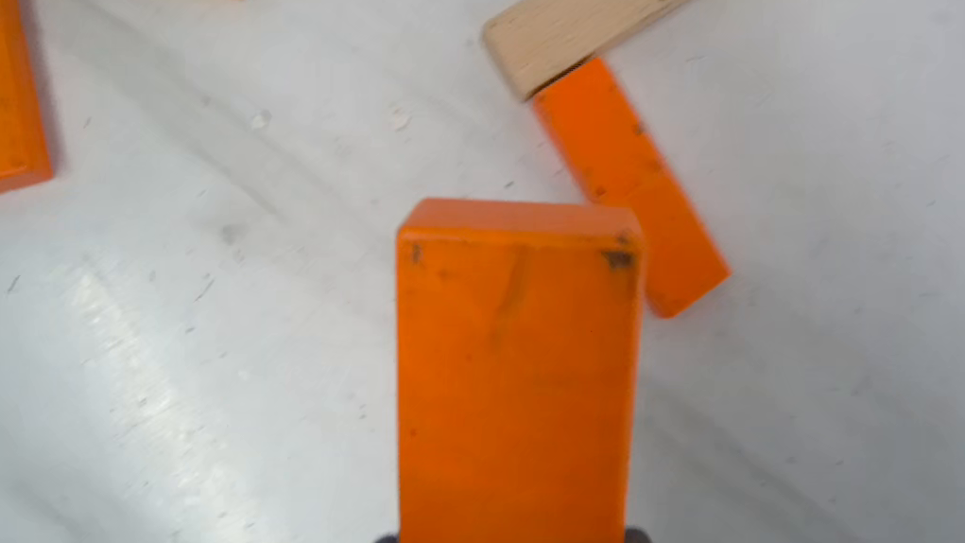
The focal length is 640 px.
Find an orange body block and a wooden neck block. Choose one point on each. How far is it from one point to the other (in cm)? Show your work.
Orange body block: pixel (628, 185), depth ≈ 22.9 cm
Wooden neck block: pixel (592, 19), depth ≈ 23.5 cm
Offset in the image plane ≈ 5.9 cm
Depth offset = 23.5 − 22.9 = 0.6 cm
Total distance = √(offset in the image plane² + depth offset²) = √(5.9² + 0.6²) = 5.9 cm
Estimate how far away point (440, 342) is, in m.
0.077
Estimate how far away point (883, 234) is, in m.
0.253
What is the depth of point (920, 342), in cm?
24.8
